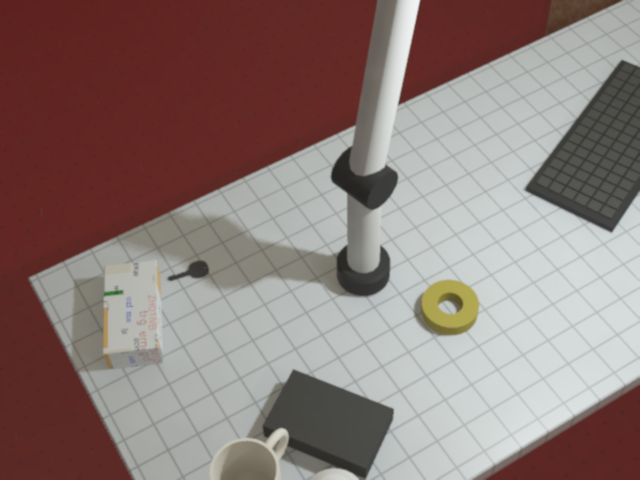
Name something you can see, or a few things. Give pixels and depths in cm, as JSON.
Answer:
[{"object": "mug", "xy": [250, 459], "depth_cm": 113.1}]

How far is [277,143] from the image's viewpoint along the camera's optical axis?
2.497 meters

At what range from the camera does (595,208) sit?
4.440ft

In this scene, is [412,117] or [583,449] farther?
[583,449]

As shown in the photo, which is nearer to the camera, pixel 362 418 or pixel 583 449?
pixel 362 418

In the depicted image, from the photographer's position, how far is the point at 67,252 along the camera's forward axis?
231.3 centimetres

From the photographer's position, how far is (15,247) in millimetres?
2326

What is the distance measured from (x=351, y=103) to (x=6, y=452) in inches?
46.61

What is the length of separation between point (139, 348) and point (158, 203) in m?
1.206

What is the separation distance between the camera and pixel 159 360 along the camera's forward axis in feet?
4.074

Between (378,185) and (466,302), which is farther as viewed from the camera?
(466,302)

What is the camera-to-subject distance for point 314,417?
1.167m

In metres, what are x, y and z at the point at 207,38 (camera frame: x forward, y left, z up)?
(2.733, 0.304, 0.545)

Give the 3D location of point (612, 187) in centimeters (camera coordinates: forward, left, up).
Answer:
(137.4, -39.8, 7.1)

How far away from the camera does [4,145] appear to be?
2518 mm

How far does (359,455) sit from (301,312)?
8.79 inches

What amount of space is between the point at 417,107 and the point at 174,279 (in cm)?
45.3

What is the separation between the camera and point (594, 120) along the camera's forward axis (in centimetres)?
145.3
